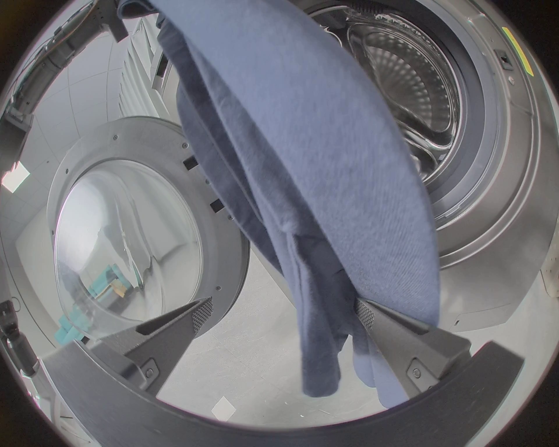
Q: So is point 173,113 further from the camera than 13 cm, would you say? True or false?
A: True.
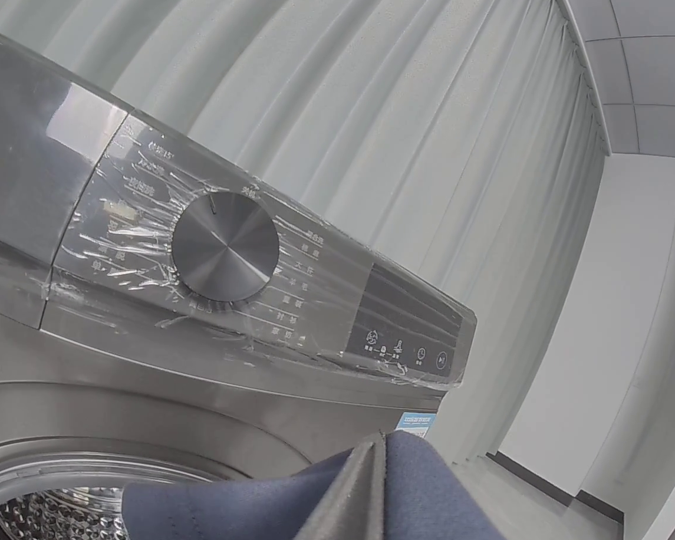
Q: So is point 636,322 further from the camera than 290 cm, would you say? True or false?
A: False.
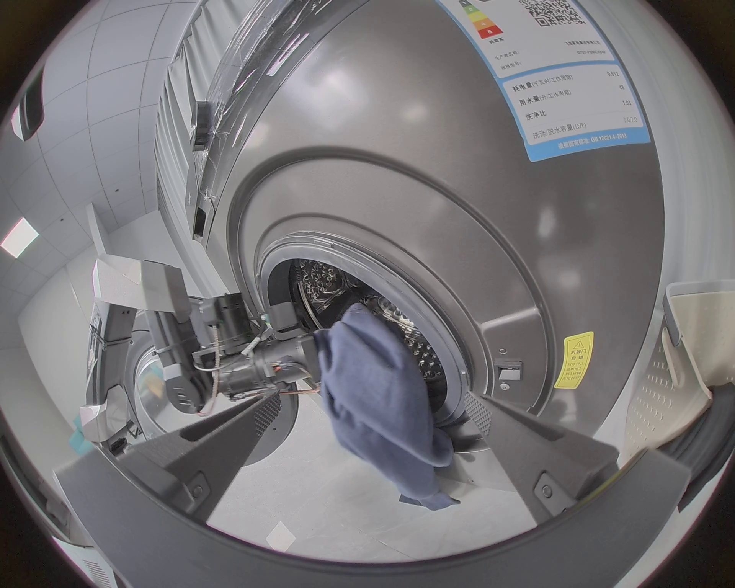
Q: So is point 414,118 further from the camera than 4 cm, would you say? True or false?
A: True.
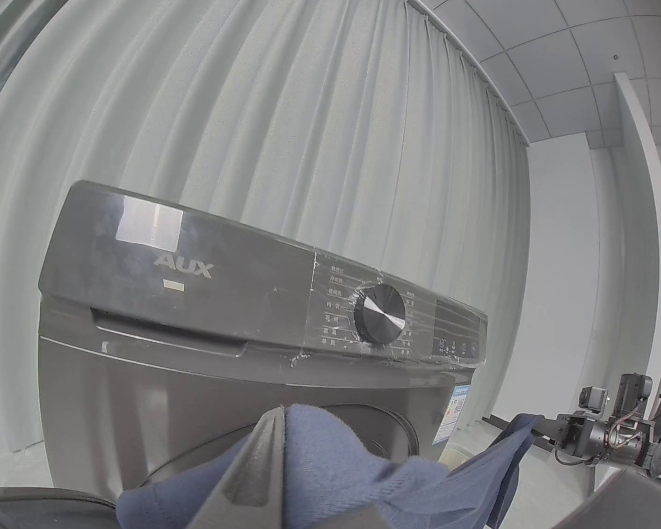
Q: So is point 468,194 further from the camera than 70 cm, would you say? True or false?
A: True.
